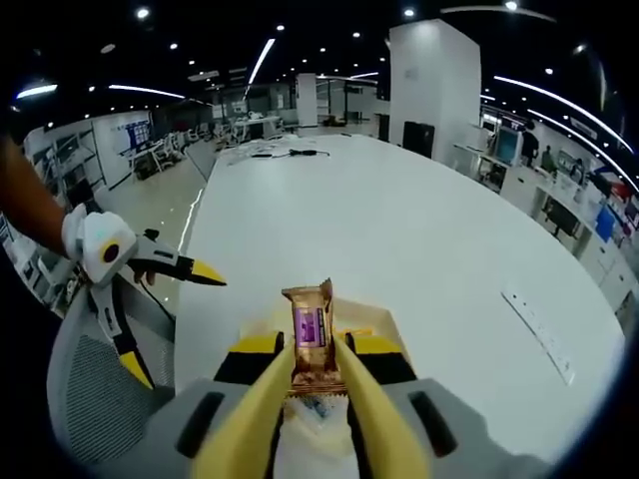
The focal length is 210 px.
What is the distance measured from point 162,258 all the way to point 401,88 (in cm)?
340.5

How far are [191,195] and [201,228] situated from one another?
2.921 metres

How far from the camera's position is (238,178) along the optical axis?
798mm

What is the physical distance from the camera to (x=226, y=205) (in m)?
0.600

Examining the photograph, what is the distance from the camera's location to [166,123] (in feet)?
14.520

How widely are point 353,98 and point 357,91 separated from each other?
27.5cm

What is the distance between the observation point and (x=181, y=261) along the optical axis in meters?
0.221

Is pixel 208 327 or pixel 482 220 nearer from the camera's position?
pixel 208 327

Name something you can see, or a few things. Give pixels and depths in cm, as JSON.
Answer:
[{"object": "snack bar", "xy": [312, 334], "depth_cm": 11.6}]

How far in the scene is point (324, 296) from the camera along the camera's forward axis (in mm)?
131

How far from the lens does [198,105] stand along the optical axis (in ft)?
15.261

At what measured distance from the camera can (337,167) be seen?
85.5 cm

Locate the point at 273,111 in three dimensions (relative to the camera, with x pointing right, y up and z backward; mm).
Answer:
(-1299, 3875, -5311)

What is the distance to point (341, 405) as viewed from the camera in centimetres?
17.5

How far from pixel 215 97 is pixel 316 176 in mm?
6484

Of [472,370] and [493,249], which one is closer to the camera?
[472,370]

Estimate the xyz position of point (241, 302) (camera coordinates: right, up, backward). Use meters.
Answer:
(-0.123, -0.101, -0.317)

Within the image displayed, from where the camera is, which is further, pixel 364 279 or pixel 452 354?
pixel 364 279
